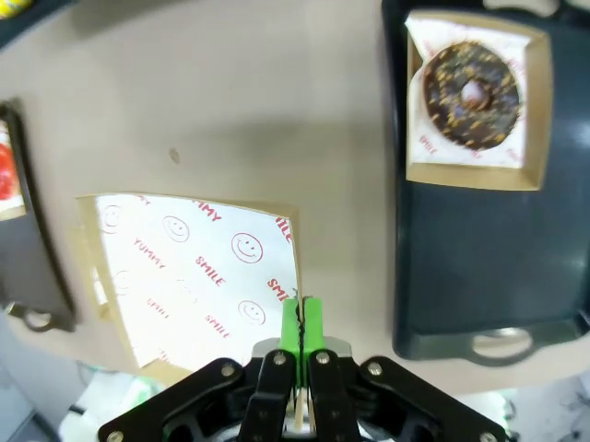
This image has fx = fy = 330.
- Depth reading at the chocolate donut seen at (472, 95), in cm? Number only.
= 23.3
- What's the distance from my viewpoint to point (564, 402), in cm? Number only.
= 142.9
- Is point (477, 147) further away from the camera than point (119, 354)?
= Nope
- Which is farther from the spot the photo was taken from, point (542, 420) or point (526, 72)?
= point (542, 420)
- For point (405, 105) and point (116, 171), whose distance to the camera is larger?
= point (116, 171)
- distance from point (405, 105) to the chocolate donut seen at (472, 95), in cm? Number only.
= 5.9
